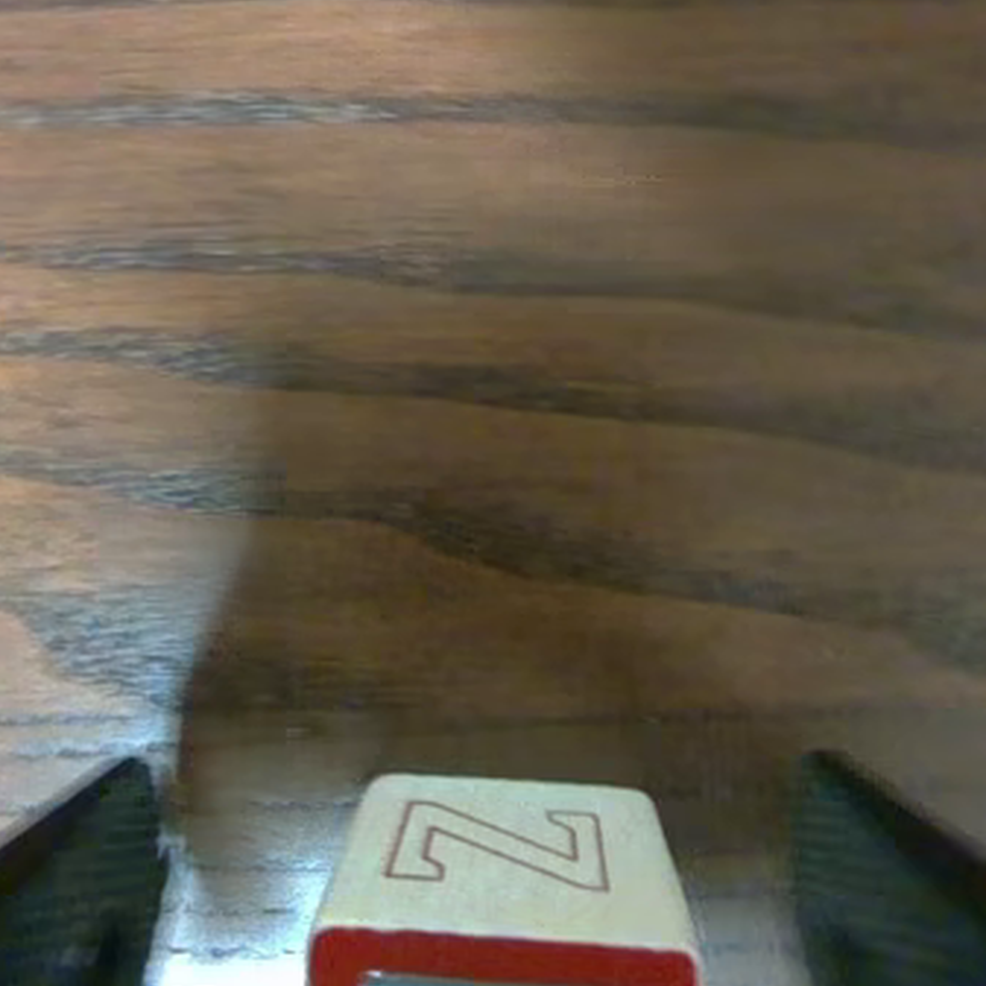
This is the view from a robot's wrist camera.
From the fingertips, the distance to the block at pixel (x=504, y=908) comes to 2 centimetres.
